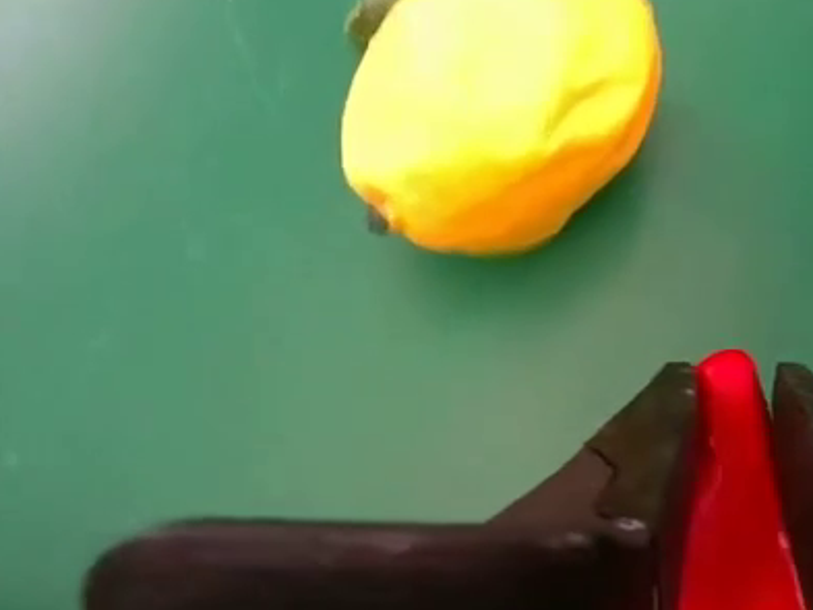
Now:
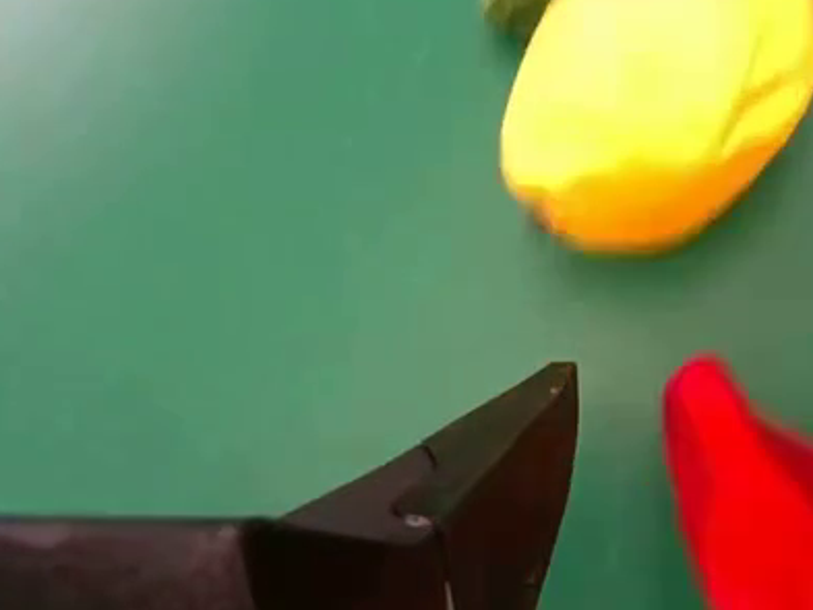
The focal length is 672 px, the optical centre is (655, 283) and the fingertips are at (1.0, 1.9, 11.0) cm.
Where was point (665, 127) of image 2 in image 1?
[492, 122]
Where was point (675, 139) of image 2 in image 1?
[502, 134]
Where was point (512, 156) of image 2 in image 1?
[349, 149]
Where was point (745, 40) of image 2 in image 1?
[569, 42]
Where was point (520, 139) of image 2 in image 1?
[357, 134]
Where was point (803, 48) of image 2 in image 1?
[630, 55]
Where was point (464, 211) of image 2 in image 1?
[319, 219]
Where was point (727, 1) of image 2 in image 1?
[552, 8]
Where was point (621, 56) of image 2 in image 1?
[451, 56]
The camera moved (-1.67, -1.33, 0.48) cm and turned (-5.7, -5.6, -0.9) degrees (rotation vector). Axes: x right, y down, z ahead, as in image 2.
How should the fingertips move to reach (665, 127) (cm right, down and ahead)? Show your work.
Same point in image 1: (492, 122)
Lens distortion: small
With the camera's turn undone = (492, 122) rotated by (5.7, 5.6, 0.9) degrees = (560, 51)
Shift in x = 560 − 665 = -105 px
Pixels from centre = 560 − 655 = -95 px
Depth = (focal length × move right − pixels from centre × move ahead) / shift = (672 × (-1.67) − (-95) × 0.48) / (-105) = (-1122.24 − (-45.6)) / (-105) = -1076.64 / (-105) = 10.3 cm
Right of the camera = (x − centre x) × depth / focal length = (665 − 655) × 10.3 / 672 = 0.2 cm
Down from the camera = (y − centre y) × depth / focal length = (127 − 283) × 10.3 / 672 = -2.4 cm
From the fingertips = (right, down, depth) − fingertips = (0.2, -2.4, 10.3) − (1.0, 1.9, 11.0) = (-0.8, -4.3, -0.7) cm
Would the fingertips close on that exact spot? no
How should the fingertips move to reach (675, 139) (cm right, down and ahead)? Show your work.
Same point in image 1: (502, 134)
Lens distortion: small
With the camera's turn undone = (502, 134) rotated by (5.7, 5.6, 0.9) degrees = (570, 63)
Shift in x = 570 − 675 = -105 px
Pixels from centre = 570 − 655 = -85 px
Depth = (focal length × move right − pixels from centre × move ahead) / shift = (672 × (-1.67) − (-85) × 0.48) / (-105) = (-1122.24 − (-40.8)) / (-105) = -1081.44 / (-105) = 10.3 cm
Right of the camera = (x − centre x) × depth / focal length = (675 − 655) × 10.3 / 672 = 0.3 cm
Down from the camera = (y − centre y) × depth / focal length = (139 − 283) × 10.3 / 672 = -2.2 cm
From the fingertips = (right, down, depth) − fingertips = (0.3, -2.2, 10.3) − (1.0, 1.9, 11.0) = (-0.7, -4.1, -0.7) cm
Would the fingertips close on that exact spot? no
